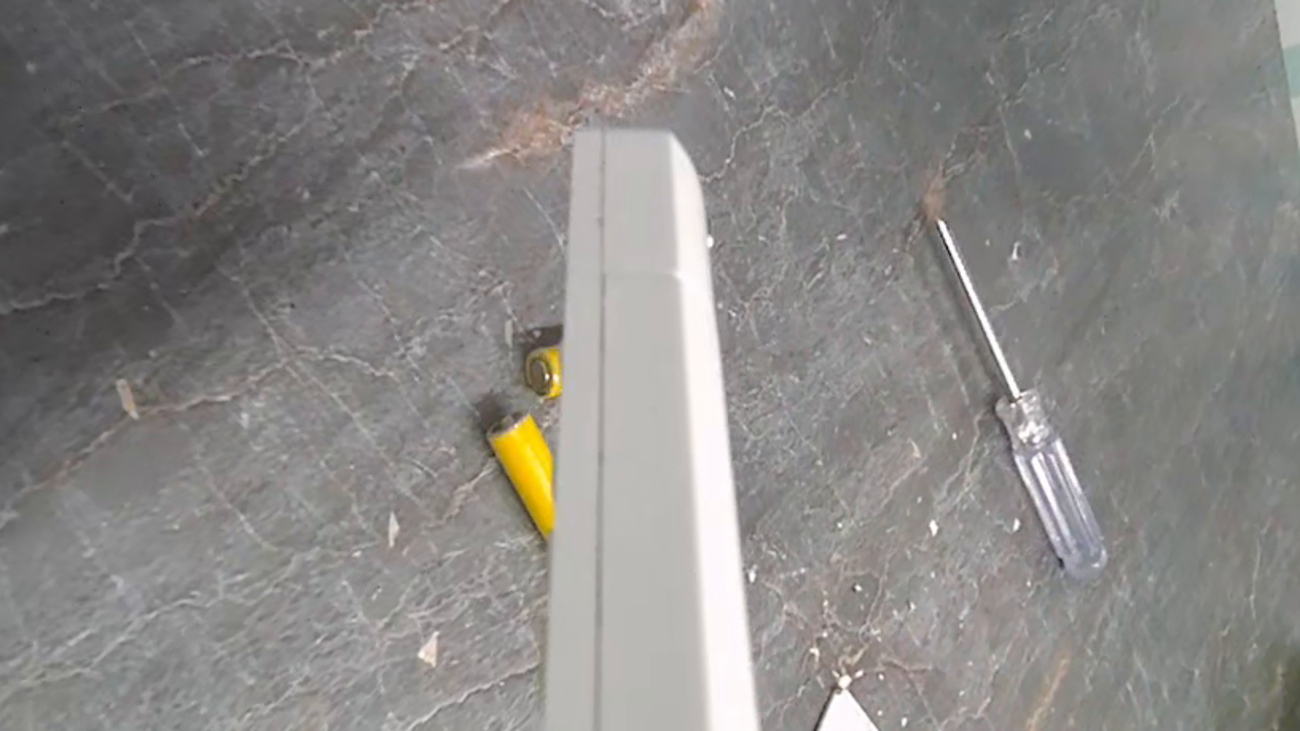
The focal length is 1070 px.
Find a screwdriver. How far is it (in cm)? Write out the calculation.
Pixel: (1039, 453)
Opposite edges: (927, 202), (1094, 574)
Apparent size = sqrt((1094 - 927)^2 + (574 - 202)^2) = 408 px
Physical size: about 14.7 cm
Distance = focal length * physical size / apparent size = 1070 * 14.7 / 408 = 38.6 cm
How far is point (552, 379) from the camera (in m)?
0.236
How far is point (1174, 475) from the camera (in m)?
0.482
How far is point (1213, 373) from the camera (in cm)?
52.6
